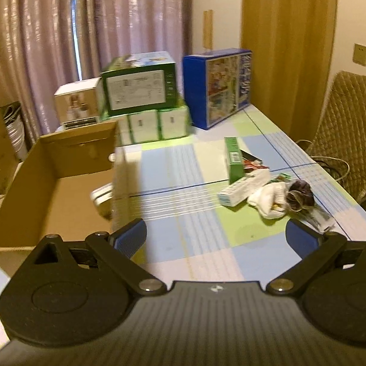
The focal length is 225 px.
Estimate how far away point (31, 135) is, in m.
1.274
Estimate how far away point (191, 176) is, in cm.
51.9
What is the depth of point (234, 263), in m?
0.336
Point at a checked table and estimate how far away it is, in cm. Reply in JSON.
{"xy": [178, 167], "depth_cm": 54.4}
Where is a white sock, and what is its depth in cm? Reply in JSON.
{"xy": [269, 199], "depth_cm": 38.9}
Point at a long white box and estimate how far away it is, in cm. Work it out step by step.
Position in the image: (242, 189)
Opposite edges: (239, 178), (250, 195)
Apparent size = sqrt((250 - 239)**2 + (195 - 178)**2) = 20 px
Actual size ~ 4.1 cm
Distance = focal length * actual size / apparent size = 225 * 4.1 / 20 = 46.1 cm
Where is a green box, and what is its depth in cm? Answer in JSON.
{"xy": [233, 159], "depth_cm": 47.6}
